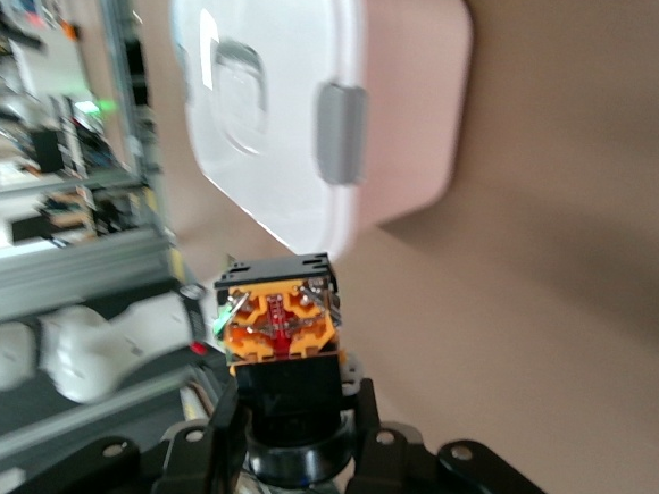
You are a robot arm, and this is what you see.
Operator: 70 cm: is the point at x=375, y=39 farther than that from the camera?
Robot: Nope.
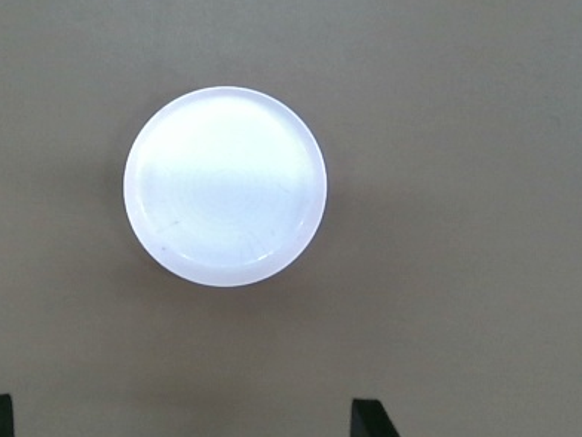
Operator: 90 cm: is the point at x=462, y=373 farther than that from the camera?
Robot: Nope.
